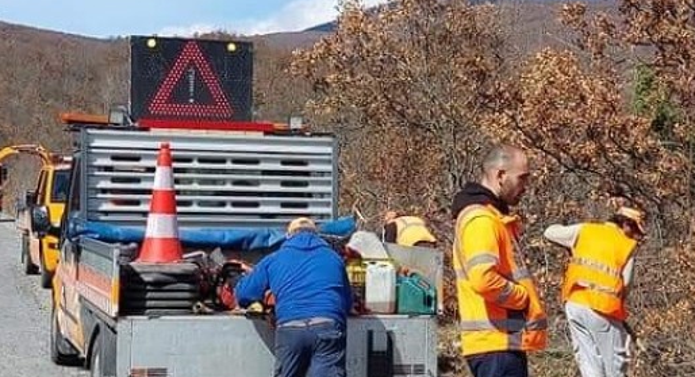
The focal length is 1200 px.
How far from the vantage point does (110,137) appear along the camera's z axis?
9786mm

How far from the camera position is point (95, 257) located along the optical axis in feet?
26.5

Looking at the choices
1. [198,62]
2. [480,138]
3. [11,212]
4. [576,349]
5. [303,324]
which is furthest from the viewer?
[11,212]

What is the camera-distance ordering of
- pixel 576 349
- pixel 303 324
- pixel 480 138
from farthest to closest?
pixel 480 138
pixel 576 349
pixel 303 324

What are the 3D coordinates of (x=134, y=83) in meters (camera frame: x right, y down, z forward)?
(-2.03, -1.00, 11.51)

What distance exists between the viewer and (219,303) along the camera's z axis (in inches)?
299

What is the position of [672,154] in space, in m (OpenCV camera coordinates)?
(2.52, -0.26, 9.24)

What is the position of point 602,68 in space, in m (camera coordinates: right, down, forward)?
(2.06, -0.97, 9.66)

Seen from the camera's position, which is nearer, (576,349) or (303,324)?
(303,324)

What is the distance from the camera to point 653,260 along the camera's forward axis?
10.3 meters

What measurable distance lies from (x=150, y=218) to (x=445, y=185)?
7.79 m

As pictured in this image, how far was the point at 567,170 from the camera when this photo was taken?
1005 centimetres

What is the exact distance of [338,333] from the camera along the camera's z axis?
22.4ft

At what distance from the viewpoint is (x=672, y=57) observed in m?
9.06

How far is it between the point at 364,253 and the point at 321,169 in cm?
147

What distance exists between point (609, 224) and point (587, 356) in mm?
985

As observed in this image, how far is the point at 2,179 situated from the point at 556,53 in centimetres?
3659

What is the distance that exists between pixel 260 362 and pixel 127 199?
10.4 ft

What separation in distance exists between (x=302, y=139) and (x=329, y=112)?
20.1 feet

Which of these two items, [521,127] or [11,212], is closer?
[521,127]

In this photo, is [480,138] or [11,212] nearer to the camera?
[480,138]

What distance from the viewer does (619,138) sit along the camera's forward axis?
9.15m

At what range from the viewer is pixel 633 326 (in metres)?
10.2
